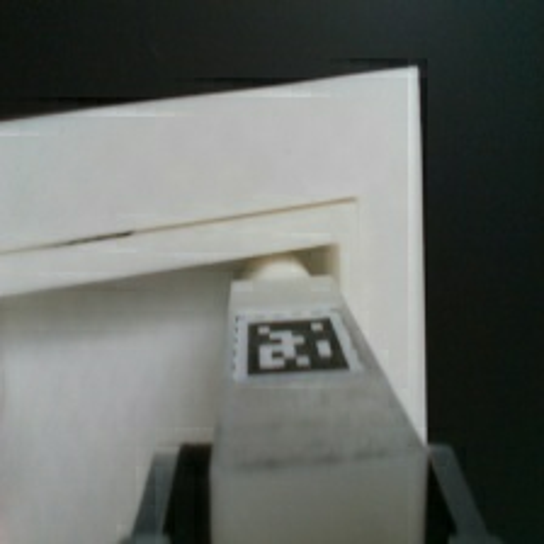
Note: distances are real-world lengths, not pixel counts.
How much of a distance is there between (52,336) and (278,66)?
9.9 centimetres

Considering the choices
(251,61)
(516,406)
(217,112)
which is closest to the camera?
(217,112)

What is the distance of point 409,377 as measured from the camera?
125 mm

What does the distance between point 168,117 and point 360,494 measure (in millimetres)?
80

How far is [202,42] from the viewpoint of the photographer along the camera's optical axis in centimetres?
13.7

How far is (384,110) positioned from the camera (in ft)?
0.38

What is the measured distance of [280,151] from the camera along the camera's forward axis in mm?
115

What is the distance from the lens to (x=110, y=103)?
0.448 ft

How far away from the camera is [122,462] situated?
5.79 inches

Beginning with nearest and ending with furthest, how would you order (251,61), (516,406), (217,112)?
(217,112), (251,61), (516,406)

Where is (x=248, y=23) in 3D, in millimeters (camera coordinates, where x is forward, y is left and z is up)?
(138, 10, 50)

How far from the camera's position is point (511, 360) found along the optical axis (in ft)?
0.52

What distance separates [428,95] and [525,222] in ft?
0.17

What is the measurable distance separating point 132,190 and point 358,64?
0.08m

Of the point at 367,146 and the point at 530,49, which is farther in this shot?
the point at 530,49

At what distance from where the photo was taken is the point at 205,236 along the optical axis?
116 mm

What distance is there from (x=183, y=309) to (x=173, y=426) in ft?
0.09

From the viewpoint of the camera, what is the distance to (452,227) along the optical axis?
0.497 ft

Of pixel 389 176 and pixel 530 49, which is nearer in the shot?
pixel 389 176

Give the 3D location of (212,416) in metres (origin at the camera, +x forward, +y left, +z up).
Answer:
(0.149, 0.025, -0.033)

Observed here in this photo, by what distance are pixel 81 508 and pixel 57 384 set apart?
28 millimetres

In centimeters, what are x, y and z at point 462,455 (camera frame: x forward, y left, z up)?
(16.0, -7.8, -4.4)

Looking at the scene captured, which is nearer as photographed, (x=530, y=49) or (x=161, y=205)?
(x=161, y=205)
